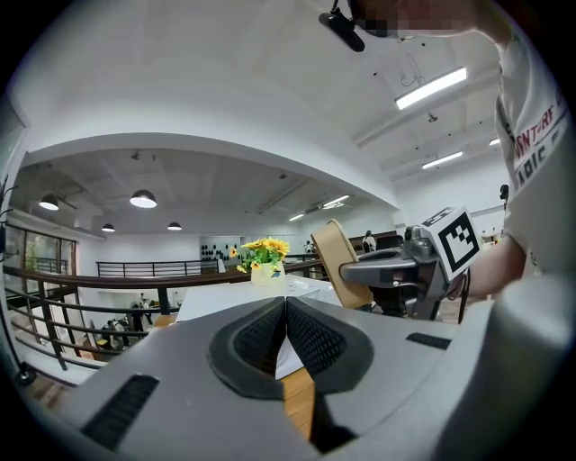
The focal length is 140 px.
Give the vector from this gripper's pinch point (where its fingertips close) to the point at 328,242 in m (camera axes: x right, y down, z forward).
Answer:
(0.053, -0.036, 0.087)

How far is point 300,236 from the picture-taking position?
5.46m

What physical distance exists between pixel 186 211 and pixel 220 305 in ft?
17.14

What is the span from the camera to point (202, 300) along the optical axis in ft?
1.00

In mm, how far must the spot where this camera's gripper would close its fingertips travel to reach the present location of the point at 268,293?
293

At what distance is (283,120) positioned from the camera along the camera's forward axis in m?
1.63

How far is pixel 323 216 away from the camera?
17.866ft

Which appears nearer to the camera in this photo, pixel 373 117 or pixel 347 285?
pixel 347 285

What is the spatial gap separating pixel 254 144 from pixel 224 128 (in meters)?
0.37

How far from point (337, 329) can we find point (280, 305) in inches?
2.00

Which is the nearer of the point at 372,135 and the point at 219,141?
the point at 219,141

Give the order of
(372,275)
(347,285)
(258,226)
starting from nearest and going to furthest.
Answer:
(372,275), (347,285), (258,226)

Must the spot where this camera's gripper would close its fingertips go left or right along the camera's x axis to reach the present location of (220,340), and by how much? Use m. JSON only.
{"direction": "left", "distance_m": 0.039}

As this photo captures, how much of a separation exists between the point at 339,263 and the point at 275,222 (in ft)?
17.61

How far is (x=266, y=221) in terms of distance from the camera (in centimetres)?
545.0

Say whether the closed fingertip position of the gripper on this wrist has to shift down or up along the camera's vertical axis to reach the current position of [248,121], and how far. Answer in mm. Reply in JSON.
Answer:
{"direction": "up", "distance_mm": 1369}

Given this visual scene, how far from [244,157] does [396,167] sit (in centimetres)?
454.3

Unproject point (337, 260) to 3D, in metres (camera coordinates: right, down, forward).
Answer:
(0.072, 0.043, 0.188)

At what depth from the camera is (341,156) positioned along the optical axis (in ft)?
7.46

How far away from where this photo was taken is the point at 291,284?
0.46 metres

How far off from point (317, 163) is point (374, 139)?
2.00 m

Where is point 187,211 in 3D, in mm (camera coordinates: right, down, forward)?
(-3549, -699, 4140)

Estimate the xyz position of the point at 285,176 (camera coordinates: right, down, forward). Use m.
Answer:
(-0.066, -1.451, 3.499)

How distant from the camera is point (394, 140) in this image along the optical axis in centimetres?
244.5

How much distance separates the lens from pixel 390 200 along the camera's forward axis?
340.8cm

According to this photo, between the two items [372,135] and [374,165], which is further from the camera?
[374,165]

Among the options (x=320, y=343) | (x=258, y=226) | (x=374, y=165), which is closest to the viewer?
(x=320, y=343)
